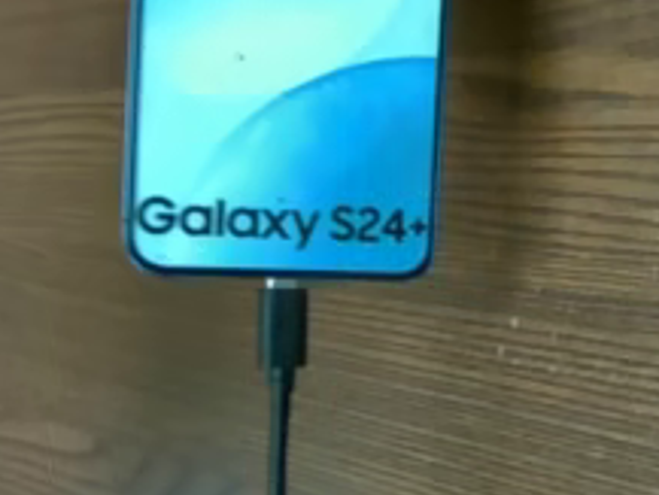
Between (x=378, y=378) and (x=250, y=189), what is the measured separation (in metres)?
0.13

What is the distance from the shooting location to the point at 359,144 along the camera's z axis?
0.25 metres

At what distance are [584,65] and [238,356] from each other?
7.66 inches

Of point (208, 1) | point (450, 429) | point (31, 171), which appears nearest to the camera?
point (208, 1)

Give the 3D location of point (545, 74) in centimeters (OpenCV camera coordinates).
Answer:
(6.6, -5.3, 29.7)

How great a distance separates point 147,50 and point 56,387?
1.025ft

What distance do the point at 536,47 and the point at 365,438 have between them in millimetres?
153

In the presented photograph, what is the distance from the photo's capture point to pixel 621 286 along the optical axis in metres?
0.28

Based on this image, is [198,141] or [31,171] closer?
[198,141]

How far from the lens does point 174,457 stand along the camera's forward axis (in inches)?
17.66

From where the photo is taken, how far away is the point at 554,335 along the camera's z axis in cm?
29.8

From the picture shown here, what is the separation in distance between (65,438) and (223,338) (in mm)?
139

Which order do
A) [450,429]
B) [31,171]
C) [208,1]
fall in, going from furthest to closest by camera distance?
[31,171] > [450,429] > [208,1]

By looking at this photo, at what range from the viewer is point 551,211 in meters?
0.30

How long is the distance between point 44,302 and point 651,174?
0.35 metres

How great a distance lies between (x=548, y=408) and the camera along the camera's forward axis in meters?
0.30

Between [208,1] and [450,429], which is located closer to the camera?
[208,1]

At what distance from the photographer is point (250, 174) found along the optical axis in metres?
0.24

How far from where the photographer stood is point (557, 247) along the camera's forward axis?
0.971 ft

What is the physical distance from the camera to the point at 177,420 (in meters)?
0.45

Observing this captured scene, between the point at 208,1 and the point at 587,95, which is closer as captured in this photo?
the point at 208,1

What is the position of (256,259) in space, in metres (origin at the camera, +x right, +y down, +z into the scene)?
(-0.016, 0.003, 0.246)

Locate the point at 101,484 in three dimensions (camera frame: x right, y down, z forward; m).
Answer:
(-0.103, 0.111, 0.491)
